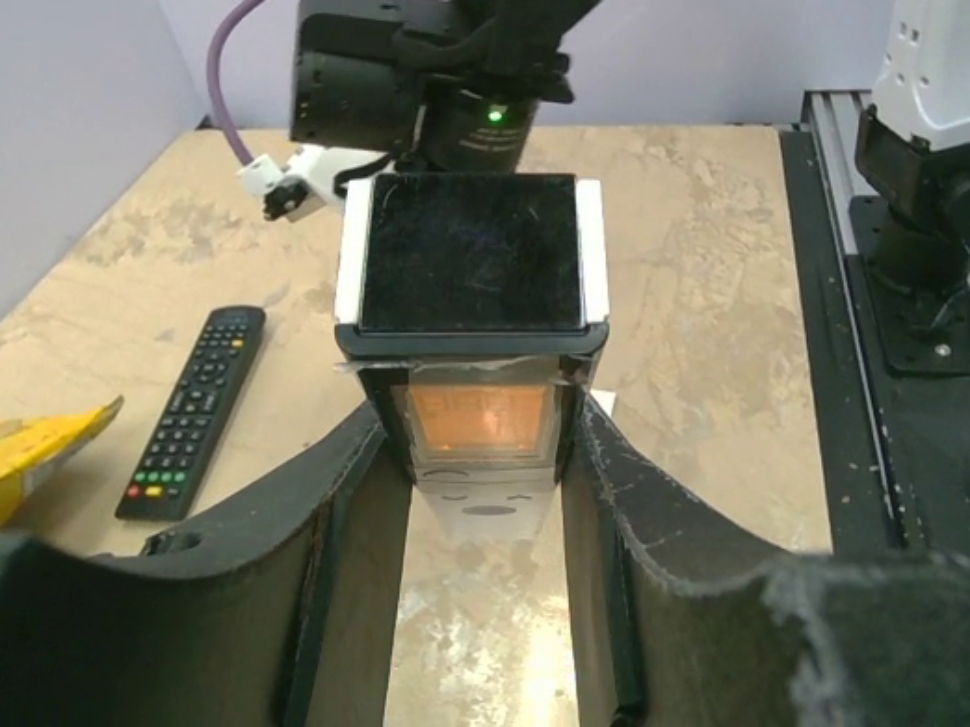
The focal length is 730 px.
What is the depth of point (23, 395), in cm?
58.3
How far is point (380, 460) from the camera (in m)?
0.11
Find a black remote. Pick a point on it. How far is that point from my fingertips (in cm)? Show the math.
Where the fingertips would meet: at (488, 406), depth: about 14.8 cm
Black remote: at (168, 476), depth: about 48.6 cm
Ahead = object depth - fingertip depth = 48.6 - 14.8 = 33.8 cm
Right of the fingertips: about -23.6 cm
Down from the fingertips: about 10.4 cm
Distance = sqrt(ahead^2 + right^2 + down^2) = sqrt(33.8^2 + (-23.6)^2 + 10.4^2) = 42.5 cm
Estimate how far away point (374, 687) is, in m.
0.11
